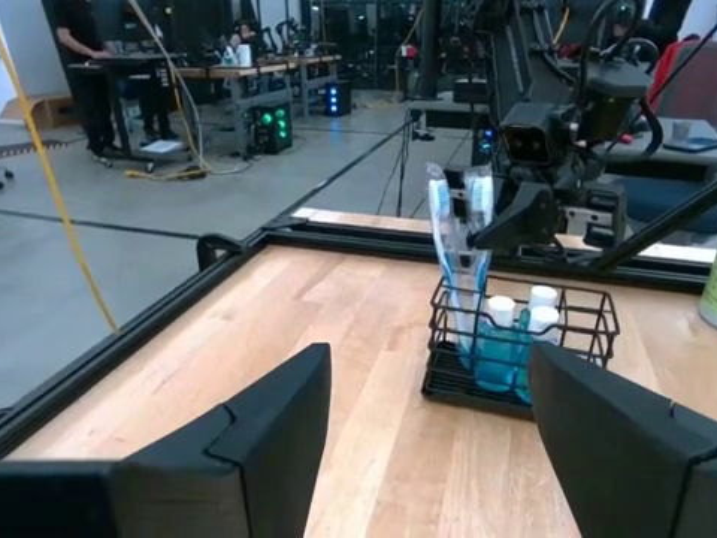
Which one is closer to the lens, pixel (x=556, y=209) or pixel (x=36, y=93), in this image?

Pixel (x=556, y=209)

Measure how much further back pixel (x=23, y=235) is relative to pixel (x=118, y=450).

277.3 centimeters

Checking: how far is pixel (x=405, y=339) from my camera right now?

54.1 centimeters

distance from pixel (x=36, y=93) to pixel (x=118, y=450)?

648.4 centimeters

